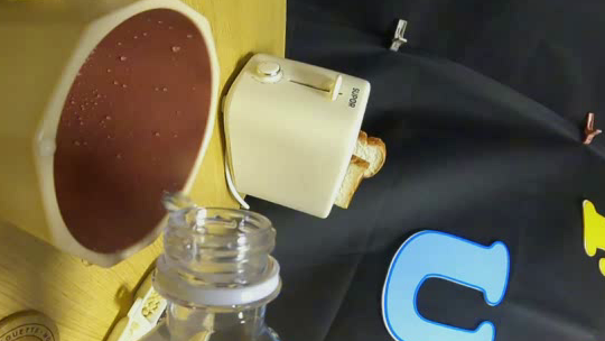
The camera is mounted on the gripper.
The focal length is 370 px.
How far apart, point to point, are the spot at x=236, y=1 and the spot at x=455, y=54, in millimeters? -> 810 mm
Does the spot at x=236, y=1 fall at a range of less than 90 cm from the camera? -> yep
